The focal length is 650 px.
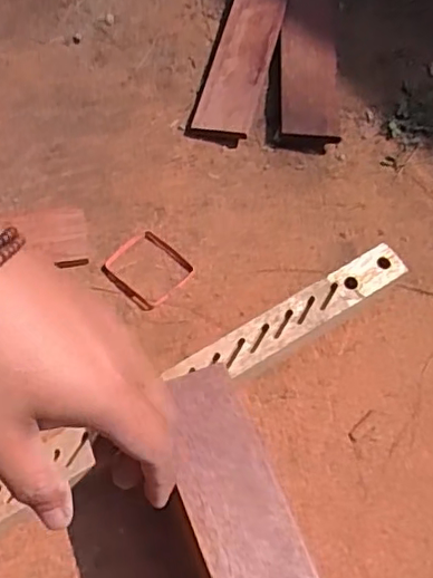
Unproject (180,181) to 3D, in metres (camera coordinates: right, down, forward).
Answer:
(-0.040, -0.117, 0.695)

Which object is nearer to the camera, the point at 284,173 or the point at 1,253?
the point at 1,253

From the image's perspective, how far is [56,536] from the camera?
530 millimetres

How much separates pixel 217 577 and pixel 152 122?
48.7cm

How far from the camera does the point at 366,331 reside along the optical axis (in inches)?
25.22

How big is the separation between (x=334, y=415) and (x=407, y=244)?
8.06 inches

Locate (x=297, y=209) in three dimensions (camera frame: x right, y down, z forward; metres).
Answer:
(0.084, -0.085, 0.693)

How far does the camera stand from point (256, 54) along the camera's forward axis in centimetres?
74.2

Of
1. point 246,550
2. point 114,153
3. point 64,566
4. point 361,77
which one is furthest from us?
point 361,77

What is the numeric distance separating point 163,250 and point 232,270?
0.238 ft

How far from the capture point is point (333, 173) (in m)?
0.72

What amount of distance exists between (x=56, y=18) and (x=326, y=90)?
334 mm

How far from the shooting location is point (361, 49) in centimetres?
78.9

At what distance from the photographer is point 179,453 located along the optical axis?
439 millimetres

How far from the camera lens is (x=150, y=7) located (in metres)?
0.78

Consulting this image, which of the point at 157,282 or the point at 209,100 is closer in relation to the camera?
the point at 157,282

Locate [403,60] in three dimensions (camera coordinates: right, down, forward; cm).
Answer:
(22.1, -27.4, 79.2)

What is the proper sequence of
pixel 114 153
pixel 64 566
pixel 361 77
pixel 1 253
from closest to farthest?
pixel 1 253
pixel 64 566
pixel 114 153
pixel 361 77

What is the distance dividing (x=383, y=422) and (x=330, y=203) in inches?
9.19

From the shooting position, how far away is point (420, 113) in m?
0.76

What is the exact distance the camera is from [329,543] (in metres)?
0.55

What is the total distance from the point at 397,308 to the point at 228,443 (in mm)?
281

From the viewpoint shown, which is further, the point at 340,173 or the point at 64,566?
the point at 340,173
